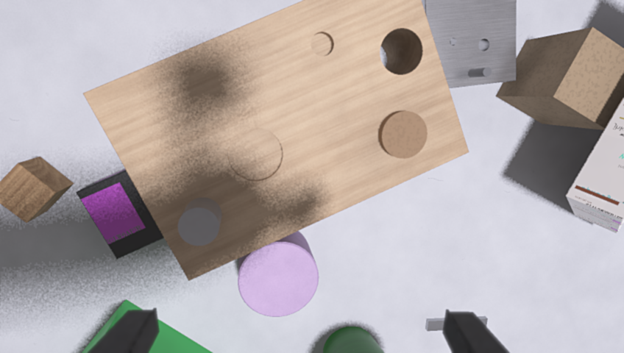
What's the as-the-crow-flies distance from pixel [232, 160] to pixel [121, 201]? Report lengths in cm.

~10.0 cm

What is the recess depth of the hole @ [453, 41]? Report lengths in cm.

~0.8 cm

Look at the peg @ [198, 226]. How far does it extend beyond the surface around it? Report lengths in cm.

~2.4 cm

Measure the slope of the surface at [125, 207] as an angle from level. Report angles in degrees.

~0 degrees

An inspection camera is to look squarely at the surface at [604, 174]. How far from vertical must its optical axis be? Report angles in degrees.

~50 degrees

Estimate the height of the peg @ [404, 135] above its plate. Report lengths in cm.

~0.8 cm

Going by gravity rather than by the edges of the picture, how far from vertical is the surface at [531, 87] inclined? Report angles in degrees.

~0 degrees

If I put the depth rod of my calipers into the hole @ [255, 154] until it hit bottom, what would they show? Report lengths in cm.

~0.4 cm

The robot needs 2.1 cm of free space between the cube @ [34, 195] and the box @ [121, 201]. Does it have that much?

no

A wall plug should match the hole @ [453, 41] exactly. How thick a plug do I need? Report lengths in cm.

~0.6 cm

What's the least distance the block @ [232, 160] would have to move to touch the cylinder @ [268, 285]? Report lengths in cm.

~0.8 cm

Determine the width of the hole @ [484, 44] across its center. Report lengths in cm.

~0.9 cm

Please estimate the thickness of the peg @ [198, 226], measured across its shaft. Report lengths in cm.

~2.4 cm

